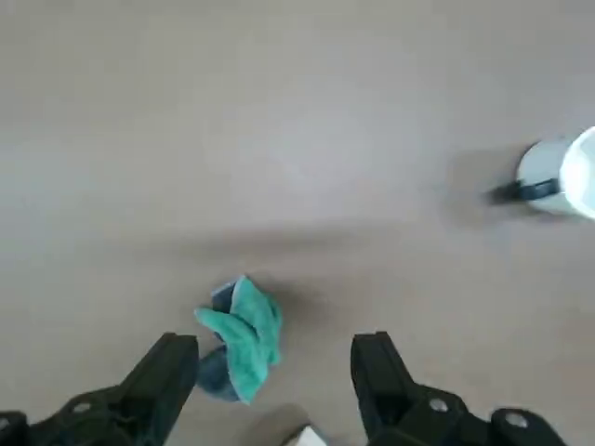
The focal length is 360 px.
**Question:** I need to know if point <456, 334> is closer than 20 cm to the camera.
**Answer:** no

**Question:** What distance is point <349, 133> from the camera at? Use a full sentence.
**Answer:** Looking through the camera, point <349, 133> is about 42.3 cm away.

**Question:** Depth of point <62, 31> from the viewer? Use a full sentence.
**Answer:** Point <62, 31> has a depth from the camera of 41.0 cm.

**Question:** depth from camera for point <31, 100>
Use a full sentence.
**Answer:** From the lens, point <31, 100> is about 41.8 cm away.

**Question:** How far is point <372, 284> from me, looking through this camera? Use a full sentence.
**Answer:** From the lens, point <372, 284> is about 44.0 cm away.

